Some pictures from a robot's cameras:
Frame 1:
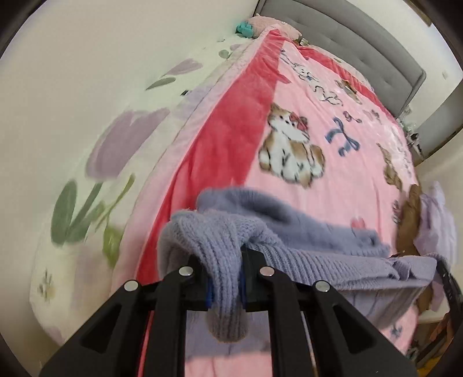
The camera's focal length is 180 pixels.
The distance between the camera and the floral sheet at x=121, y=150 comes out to 36.0 centimeters.
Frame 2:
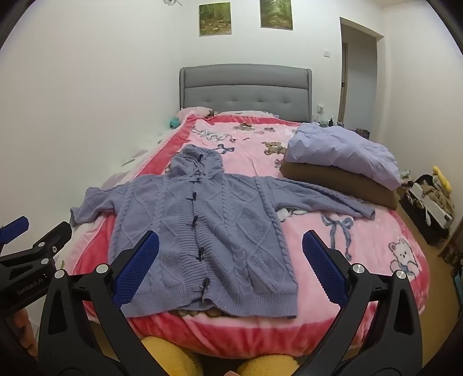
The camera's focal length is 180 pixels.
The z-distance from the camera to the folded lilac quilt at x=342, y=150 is 56.1 centimeters.
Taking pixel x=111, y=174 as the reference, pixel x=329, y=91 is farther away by 87.5 centimeters.
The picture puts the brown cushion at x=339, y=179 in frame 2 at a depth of 59.6 centimeters.
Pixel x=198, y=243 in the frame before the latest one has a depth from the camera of 9.1 centimeters.
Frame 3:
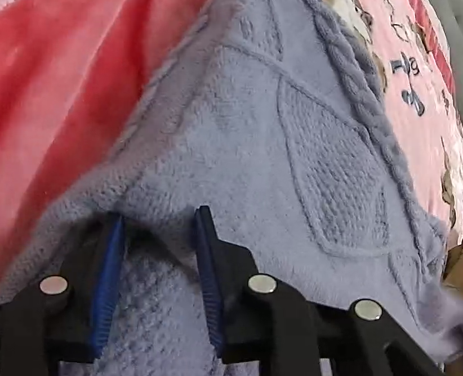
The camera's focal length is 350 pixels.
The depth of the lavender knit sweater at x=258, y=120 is 17.5 centimeters.
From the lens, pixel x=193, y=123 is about 14.2 centimeters away.
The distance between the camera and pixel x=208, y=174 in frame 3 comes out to 14.4 centimeters.
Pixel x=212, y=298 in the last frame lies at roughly 8.7 centimeters from the camera.
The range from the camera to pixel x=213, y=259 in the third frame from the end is 8.5 centimeters.
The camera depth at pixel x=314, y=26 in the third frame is 21.4 centimeters.
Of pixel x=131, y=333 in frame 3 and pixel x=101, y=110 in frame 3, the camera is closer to pixel x=131, y=333 in frame 3.
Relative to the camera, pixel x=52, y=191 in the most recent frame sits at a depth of 12.3 centimeters.
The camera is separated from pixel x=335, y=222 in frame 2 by 49.8 centimeters.
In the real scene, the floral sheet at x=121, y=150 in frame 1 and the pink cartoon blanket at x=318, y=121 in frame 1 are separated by 56.1 centimeters, point to point.
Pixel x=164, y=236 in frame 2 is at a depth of 45.8 centimeters.
